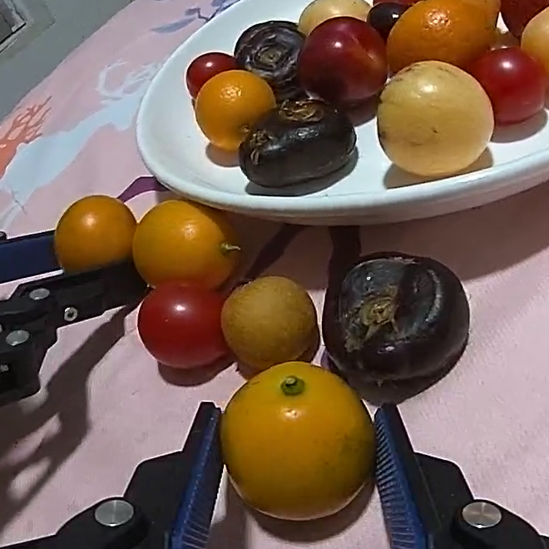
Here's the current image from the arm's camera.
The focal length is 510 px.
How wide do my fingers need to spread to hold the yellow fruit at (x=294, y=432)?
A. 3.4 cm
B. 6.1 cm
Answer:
A
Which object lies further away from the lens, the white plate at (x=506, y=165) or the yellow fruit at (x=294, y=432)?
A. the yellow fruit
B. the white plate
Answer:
B
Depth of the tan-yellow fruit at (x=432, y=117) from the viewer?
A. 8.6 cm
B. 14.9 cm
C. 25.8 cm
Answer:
B
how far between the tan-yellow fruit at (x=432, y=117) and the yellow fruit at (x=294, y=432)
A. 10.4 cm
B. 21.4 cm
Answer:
A
